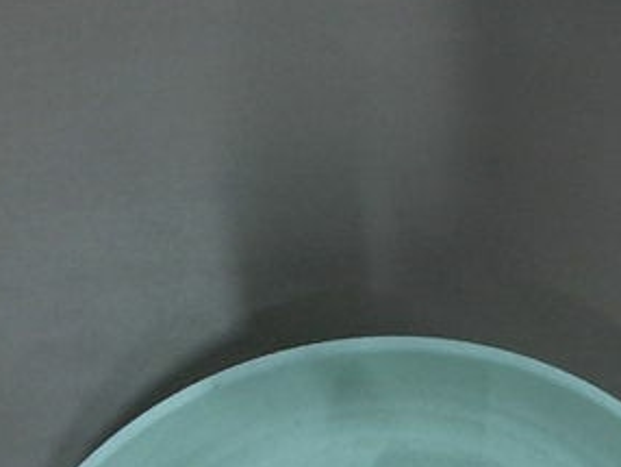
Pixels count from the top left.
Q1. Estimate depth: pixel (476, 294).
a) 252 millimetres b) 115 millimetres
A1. a

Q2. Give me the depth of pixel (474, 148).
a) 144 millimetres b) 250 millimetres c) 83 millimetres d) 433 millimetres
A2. b

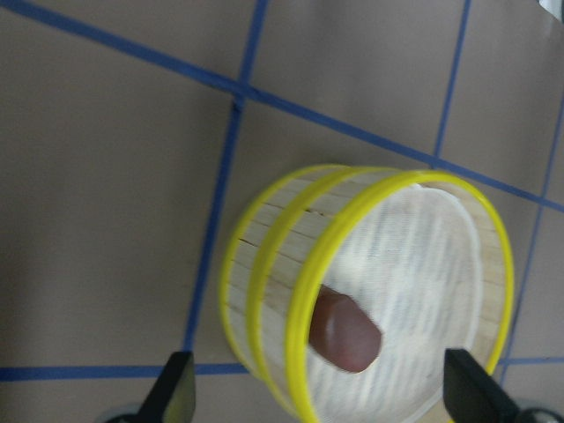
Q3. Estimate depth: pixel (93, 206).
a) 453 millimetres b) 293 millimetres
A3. b

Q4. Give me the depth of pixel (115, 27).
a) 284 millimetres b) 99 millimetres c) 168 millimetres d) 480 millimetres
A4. a

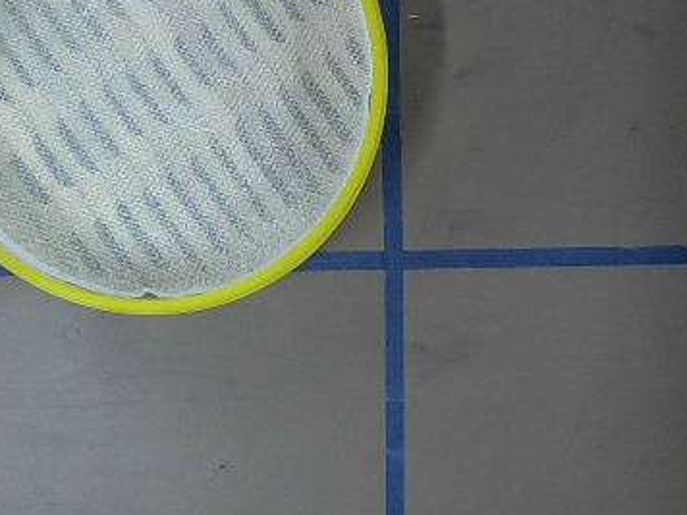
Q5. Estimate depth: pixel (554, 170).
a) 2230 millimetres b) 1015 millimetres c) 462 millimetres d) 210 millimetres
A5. c

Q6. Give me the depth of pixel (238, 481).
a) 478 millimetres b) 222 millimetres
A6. a

